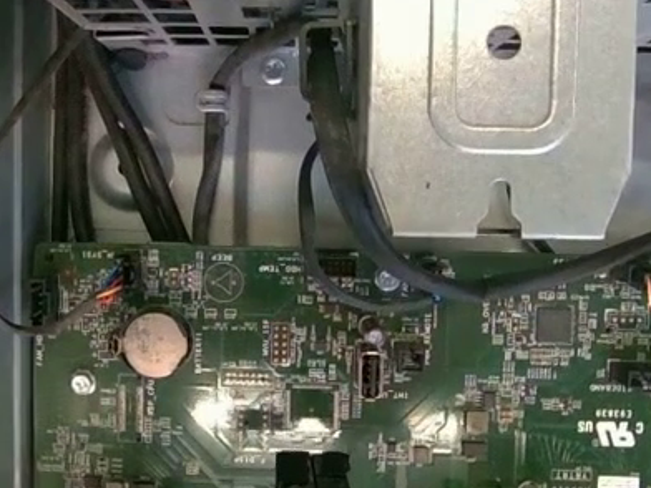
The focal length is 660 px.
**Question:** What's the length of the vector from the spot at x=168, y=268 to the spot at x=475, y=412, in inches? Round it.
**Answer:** 4 in

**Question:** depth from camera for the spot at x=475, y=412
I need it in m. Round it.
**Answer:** Approximately 0.21 m.

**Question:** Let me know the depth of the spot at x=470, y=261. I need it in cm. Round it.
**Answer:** The camera is 21 cm from the spot at x=470, y=261.

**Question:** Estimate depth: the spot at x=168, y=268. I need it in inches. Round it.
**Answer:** Estimated at 8 in.

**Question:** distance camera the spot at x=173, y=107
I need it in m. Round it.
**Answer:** Around 0.21 m.

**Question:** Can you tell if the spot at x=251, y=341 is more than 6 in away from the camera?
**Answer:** yes

